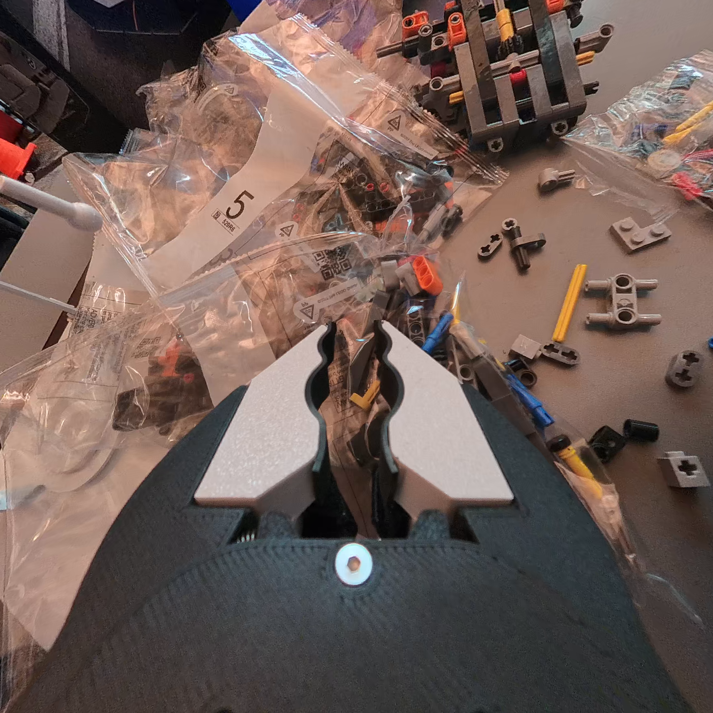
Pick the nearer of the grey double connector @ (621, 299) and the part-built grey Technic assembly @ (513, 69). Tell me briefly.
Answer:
Going with the grey double connector.
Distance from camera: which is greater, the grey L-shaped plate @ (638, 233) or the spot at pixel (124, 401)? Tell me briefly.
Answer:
The farther one is the spot at pixel (124, 401).
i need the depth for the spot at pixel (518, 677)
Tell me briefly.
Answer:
I'd estimate 3.8 centimetres.
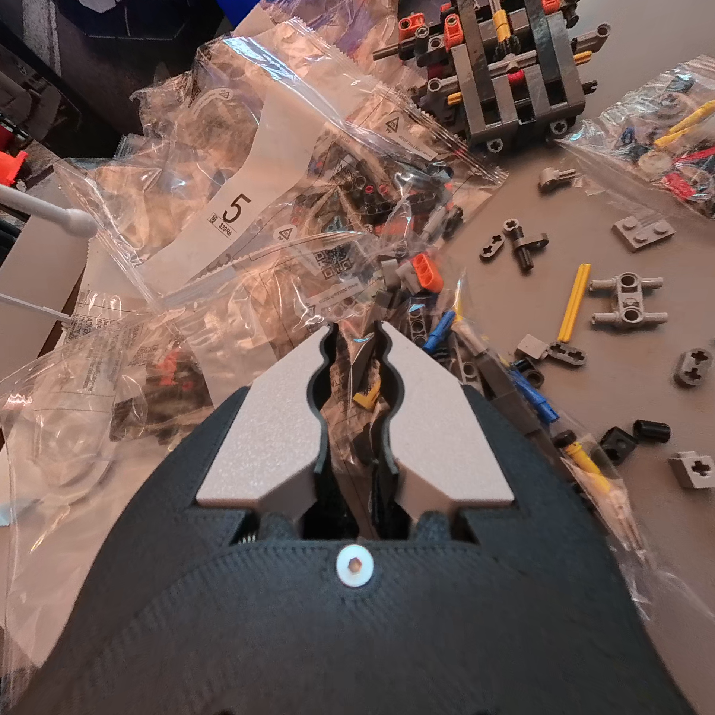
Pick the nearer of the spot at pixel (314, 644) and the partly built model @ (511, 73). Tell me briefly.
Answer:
Going with the spot at pixel (314, 644).
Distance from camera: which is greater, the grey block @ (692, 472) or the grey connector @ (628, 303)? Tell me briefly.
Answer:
The farther one is the grey connector.
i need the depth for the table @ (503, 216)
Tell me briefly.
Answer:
I'd estimate 16.2 centimetres.
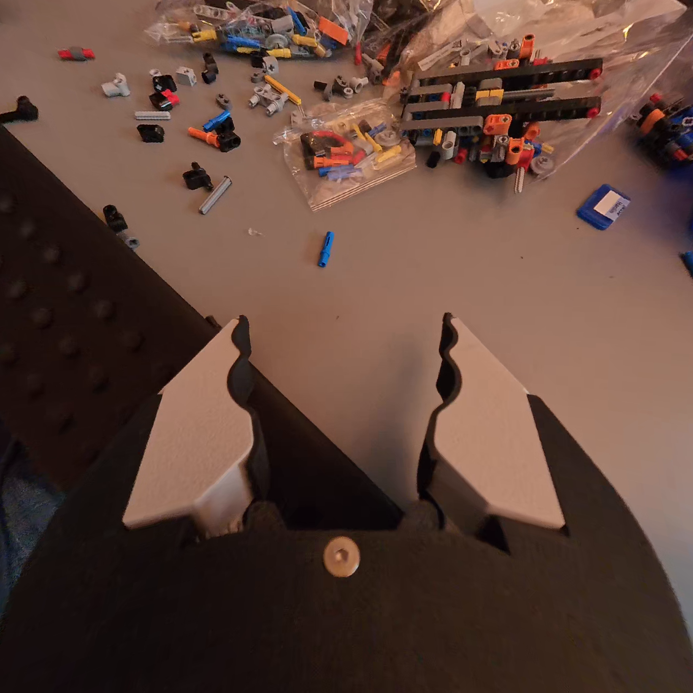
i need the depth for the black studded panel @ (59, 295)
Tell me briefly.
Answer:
I'd estimate 14.3 centimetres.
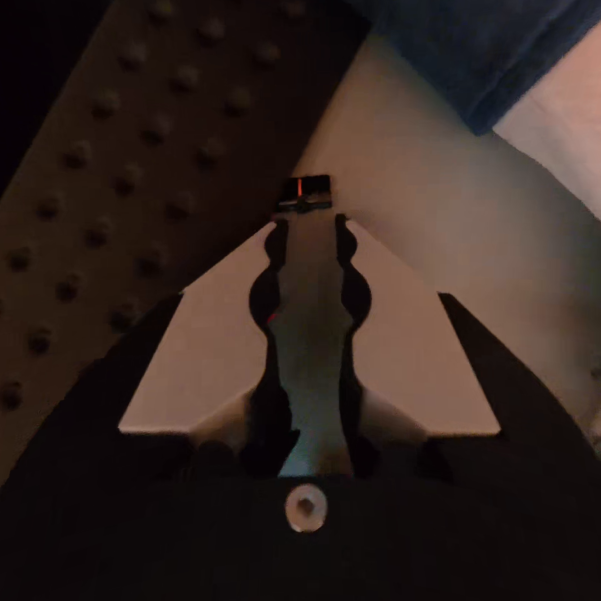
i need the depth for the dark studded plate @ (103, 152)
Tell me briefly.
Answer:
I'd estimate 13.4 centimetres.
